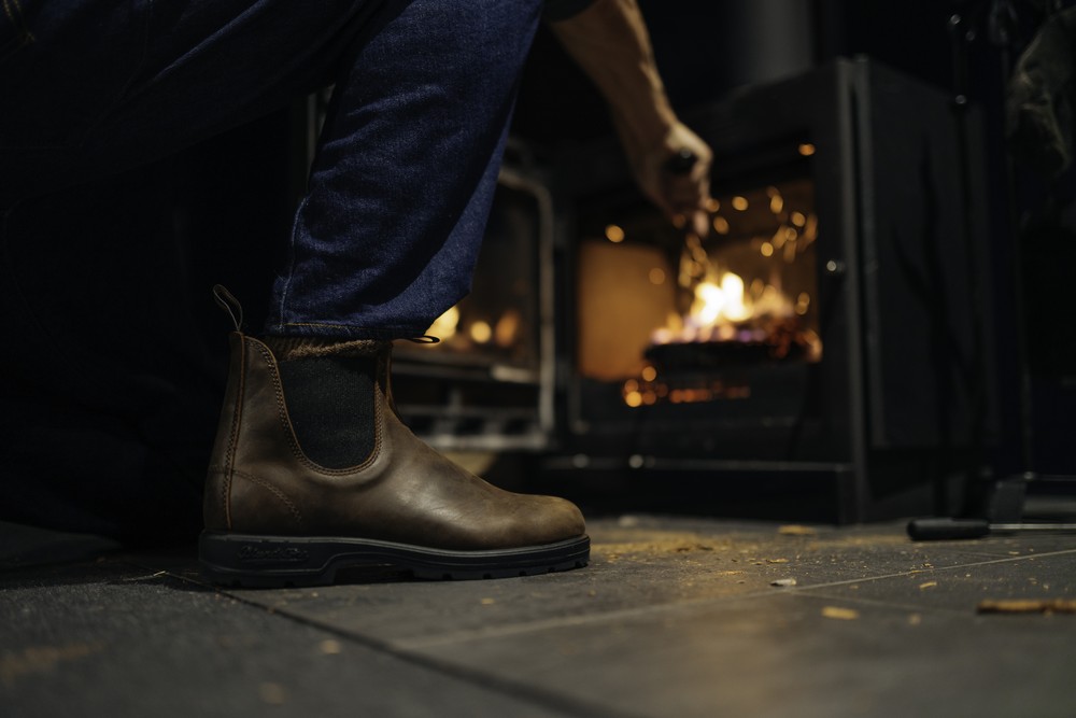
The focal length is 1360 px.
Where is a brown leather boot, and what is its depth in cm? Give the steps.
Pixel: (354, 483)
Endpoints: (218, 435), (586, 561)
Size in the image = sqrt((586 - 218)^2 + (561 - 435)^2) = 389 px
Physical size ≈ 31.1 cm
Depth = focal length * physical size / size in the image = 1360 * 31.1 / 389 = 108.7 cm
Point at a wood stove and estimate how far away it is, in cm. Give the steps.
Pixel: (740, 305)
Endpoints: (400, 382), (986, 253)
Size in the image = sqrt((986 - 400)^2 + (382 - 253)^2) = 600 px
Physical size ≈ 80.1 cm
Depth = focal length * physical size / size in the image = 1360 * 80.1 / 600 = 181.6 cm
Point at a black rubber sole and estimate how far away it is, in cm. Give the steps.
Pixel: (366, 557)
Endpoints: (201, 560), (589, 560)
Size in the image = 589 - 201 = 388 px
Physical size ≈ 30.7 cm
Depth = focal length * physical size / size in the image = 1360 * 30.7 / 388 = 107.6 cm
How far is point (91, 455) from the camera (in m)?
1.295
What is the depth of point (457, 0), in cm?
111.0
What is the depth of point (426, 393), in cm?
201.8
